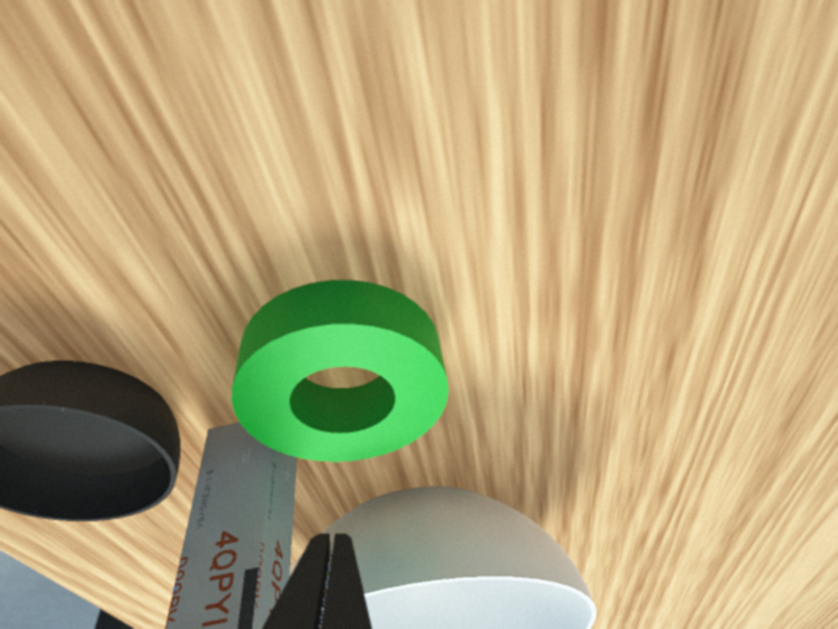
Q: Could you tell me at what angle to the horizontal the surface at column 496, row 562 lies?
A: Roughly 87°.
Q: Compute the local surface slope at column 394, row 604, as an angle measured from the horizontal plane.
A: Roughly 49°.
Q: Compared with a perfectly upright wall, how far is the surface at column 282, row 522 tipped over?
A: Roughly 0°.
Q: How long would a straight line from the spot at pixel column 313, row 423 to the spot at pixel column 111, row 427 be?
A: Roughly 7 centimetres.
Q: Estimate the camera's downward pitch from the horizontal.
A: Roughly 47°.
